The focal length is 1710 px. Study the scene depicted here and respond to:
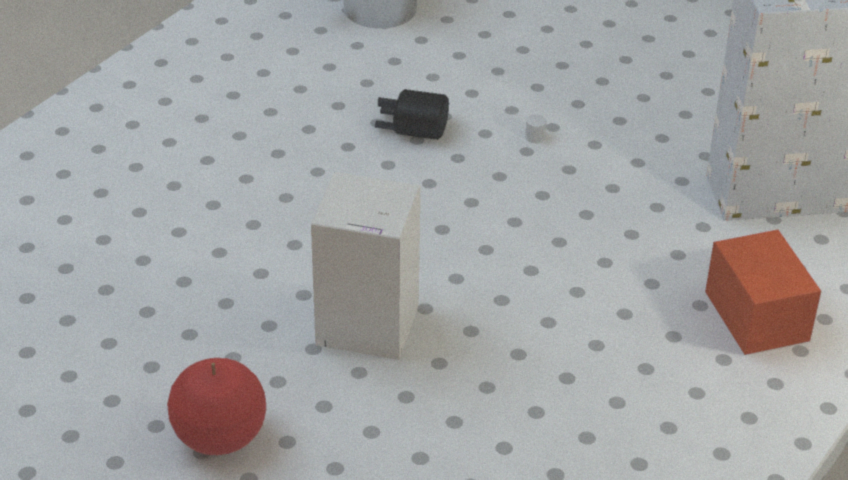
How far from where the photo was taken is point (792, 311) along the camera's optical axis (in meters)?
1.327

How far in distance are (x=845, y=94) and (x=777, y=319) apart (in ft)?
0.670

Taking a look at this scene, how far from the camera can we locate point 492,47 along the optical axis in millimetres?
1664

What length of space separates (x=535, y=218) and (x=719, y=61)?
0.305 m

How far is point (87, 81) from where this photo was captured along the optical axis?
5.285ft

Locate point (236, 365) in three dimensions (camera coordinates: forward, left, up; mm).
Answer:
(1242, 136, -91)

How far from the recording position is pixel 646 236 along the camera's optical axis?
1.452 m

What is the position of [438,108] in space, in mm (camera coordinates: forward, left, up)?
(1530, -13, 118)

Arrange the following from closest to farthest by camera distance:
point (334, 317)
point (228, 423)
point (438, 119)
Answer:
point (228, 423)
point (334, 317)
point (438, 119)

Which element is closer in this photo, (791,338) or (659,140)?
(791,338)

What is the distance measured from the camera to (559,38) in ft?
5.502

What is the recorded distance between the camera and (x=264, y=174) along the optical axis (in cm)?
150.9

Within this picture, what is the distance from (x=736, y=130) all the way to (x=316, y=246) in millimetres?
377

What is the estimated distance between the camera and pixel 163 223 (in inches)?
57.33

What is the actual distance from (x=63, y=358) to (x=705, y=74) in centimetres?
67.6

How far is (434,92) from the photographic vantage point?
5.268 feet
